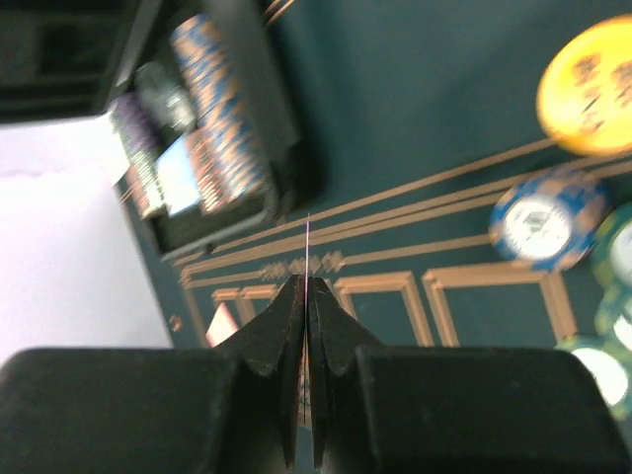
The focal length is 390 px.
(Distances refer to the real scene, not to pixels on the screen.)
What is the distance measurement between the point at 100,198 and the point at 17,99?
446 mm

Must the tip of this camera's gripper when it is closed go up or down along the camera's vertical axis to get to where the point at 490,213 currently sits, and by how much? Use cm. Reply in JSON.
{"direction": "up", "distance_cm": 3.0}

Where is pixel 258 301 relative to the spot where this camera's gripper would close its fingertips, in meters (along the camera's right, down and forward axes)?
(-0.060, 0.056, 0.294)

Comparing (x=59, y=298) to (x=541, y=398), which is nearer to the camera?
(x=541, y=398)

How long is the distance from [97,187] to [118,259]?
15.8 centimetres

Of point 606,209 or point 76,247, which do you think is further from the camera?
point 76,247

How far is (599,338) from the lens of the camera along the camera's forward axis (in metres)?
0.179

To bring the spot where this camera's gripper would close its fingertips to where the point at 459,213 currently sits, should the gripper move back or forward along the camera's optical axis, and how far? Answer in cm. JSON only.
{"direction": "forward", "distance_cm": 6.9}

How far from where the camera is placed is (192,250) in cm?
42.4

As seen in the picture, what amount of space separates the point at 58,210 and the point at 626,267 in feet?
2.908

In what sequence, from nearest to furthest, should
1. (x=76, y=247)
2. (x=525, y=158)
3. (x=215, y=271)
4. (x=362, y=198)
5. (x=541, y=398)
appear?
(x=541, y=398) < (x=525, y=158) < (x=362, y=198) < (x=215, y=271) < (x=76, y=247)

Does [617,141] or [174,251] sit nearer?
[617,141]

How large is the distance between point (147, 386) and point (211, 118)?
28.5 cm

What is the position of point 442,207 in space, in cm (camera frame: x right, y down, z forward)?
(7.5, -1.6, 22.6)

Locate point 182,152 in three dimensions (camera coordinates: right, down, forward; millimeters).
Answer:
(-131, -83, 386)

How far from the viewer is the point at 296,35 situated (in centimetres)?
27.8

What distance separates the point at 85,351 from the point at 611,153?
0.194 metres

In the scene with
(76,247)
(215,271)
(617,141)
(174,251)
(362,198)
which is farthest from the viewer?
(76,247)

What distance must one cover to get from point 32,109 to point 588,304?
0.534 m

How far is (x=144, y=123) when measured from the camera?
0.448 m

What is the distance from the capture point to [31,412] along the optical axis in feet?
0.100

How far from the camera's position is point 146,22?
1.104ft

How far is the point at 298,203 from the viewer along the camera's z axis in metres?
0.326

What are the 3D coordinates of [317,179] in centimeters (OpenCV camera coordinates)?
(0.3, -4.4, 30.4)

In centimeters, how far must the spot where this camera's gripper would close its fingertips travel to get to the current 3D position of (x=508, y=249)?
10.1

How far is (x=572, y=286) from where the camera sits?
183 mm

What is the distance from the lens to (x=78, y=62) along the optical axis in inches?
14.62
